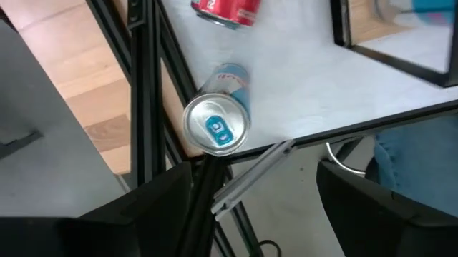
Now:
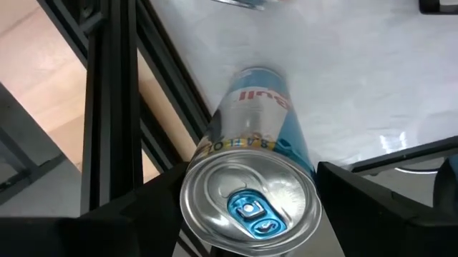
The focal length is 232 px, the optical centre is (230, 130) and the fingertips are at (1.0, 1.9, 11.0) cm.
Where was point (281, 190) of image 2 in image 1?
[236, 120]
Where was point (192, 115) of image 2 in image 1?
[185, 90]
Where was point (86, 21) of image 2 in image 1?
[133, 23]
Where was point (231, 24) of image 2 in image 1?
[218, 37]
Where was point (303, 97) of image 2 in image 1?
[260, 88]
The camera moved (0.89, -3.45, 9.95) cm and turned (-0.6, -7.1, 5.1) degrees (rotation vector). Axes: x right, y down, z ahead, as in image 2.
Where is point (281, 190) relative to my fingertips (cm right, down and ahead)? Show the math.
In image 1: (236, 120)
Lens distortion: small
Corrected for the turn = (236, 120) rotated by (0.6, 7.1, -5.1) degrees = (264, 116)
Disparity in y = 116 - 190 = -74 px
Pixels from centre = 116 - 130 = -14 px
Depth = (focal length × move down - pixels from centre × move ahead) / disparity = (232 × (-3.45) - (-14) × 9.95) / (-74) = (-800.4 - (-139.3)) / (-74) = -661.1 / (-74) = 8.9 cm
Right of the camera = (x - centre x) × depth / focal length = (281 - 230) × 8.9 / 232 = 2.0 cm
Down from the camera = (y - centre y) × depth / focal length = (190 - 130) × 8.9 / 232 = 2.3 cm
Offset = (right, down, depth) - fingertips = (2.0, 2.3, 8.9) - (1.0, 1.9, 11.0) = (1.0, 0.4, -2.1) cm
Between the fingers? yes
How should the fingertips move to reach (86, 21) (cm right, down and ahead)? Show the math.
In image 1: (133, 23)
Lens distortion: small
Corrected for the turn = (133, 23) rotated by (0.6, 7.1, -5.1) degrees = (156, 32)
Disparity in x = 156 - 86 = 70 px
Pixels from centre = 156 - 230 = -74 px
Depth = (focal length × move right - pixels from centre × move ahead) / disparity = (232 × 0.89 - (-74) × 9.95) / 70 = (206.48 - (-736.3)) / 70 = 942.78 / 70 = 13.5 cm
Right of the camera ≈ -8.5 cm
Down from the camera ≈ -6.5 cm
Offset = (right, down, depth) - fingertips = (-8.5, -6.5, 13.5) - (1.0, 1.9, 11.0) = (-9.5, -8.4, 2.5) cm
Between the fingers? no
